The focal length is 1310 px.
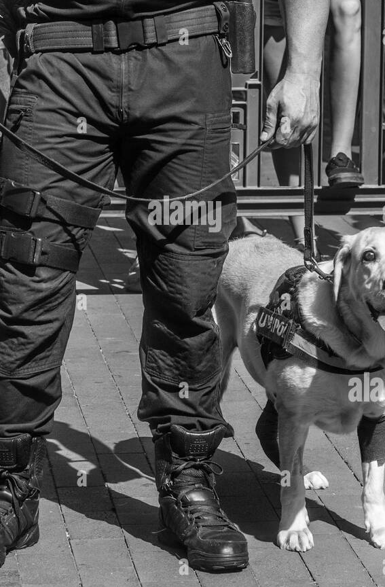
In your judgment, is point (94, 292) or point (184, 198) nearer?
point (184, 198)

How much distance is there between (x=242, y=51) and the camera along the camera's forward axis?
3.83 meters

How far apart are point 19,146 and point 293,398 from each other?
3.67 feet

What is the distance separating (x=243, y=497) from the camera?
4.37m

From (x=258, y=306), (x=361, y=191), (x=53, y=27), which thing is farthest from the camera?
(x=361, y=191)

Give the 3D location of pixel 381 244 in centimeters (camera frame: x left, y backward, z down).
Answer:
(-57, -395, -15)

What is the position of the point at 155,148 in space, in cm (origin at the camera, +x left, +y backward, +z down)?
(10, -371, -41)

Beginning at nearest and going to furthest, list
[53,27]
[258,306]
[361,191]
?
[53,27] < [258,306] < [361,191]

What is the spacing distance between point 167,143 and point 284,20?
1.73ft

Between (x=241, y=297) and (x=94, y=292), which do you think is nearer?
(x=241, y=297)

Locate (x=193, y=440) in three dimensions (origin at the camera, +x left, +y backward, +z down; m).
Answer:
(0.00, -3.95, 0.44)

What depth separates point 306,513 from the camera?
13.3ft

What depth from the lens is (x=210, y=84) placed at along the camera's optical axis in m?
3.73

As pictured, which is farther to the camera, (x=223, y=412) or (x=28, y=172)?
(x=223, y=412)

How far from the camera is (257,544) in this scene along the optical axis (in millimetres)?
4006

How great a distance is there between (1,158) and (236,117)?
115 inches

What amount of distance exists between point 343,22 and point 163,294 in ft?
10.3

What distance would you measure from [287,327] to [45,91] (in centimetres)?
103

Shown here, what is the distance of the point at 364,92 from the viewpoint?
21.6 feet

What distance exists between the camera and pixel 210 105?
3741mm

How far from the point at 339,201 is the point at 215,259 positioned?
283 centimetres

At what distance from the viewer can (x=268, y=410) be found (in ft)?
14.2

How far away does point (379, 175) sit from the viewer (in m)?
6.70
